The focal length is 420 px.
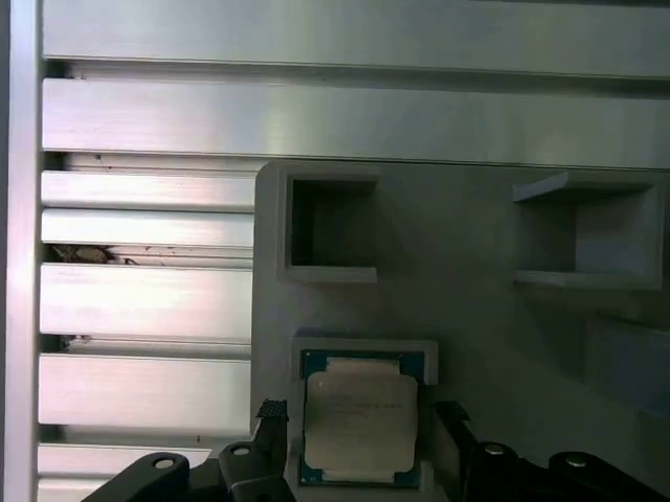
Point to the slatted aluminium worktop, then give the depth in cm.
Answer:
(147, 304), 17.9 cm

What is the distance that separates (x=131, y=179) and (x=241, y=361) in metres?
0.092

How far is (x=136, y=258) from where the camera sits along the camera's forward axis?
0.597 feet

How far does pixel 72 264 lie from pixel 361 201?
12.8 centimetres

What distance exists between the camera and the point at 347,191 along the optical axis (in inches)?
6.29

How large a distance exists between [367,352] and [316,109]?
0.104 meters

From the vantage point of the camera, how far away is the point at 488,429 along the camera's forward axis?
174 mm

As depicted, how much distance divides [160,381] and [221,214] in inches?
3.04

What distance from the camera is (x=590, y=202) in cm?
16.0

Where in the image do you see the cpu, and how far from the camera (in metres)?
(362,418), 0.158 metres

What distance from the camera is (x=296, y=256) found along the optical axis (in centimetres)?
14.3

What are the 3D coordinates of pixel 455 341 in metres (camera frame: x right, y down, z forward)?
(0.051, 0.036, 0.173)

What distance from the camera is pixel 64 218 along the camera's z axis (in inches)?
7.03

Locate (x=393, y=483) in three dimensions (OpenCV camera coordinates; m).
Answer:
(0.023, 0.090, 0.163)

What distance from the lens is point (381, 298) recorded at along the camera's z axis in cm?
17.2

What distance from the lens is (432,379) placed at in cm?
16.1
